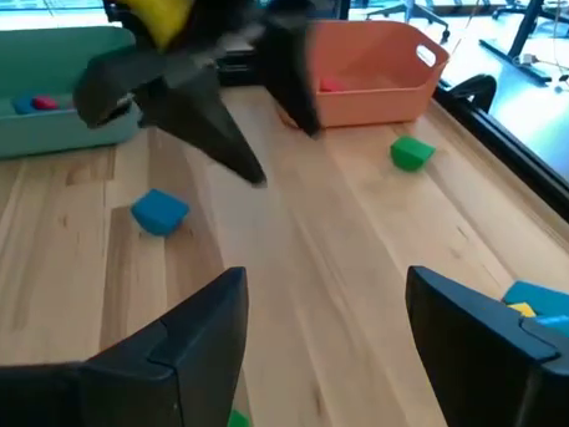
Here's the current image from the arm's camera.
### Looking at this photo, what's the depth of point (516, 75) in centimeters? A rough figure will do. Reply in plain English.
Point (516, 75) appears at a camera distance of 270 centimeters.

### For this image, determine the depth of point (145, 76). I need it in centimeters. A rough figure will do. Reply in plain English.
Looking through the camera, point (145, 76) is about 19 centimeters away.

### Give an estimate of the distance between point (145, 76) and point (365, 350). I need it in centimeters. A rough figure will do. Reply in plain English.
Straight-line distance, point (145, 76) to point (365, 350): 21 centimeters.

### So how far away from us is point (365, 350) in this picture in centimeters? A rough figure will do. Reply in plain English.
The camera sees point (365, 350) at a depth of 27 centimeters.

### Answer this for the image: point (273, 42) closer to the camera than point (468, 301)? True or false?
False

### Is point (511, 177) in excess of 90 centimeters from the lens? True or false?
False

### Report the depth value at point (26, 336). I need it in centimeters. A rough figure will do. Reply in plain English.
From the lens, point (26, 336) is about 27 centimeters away.

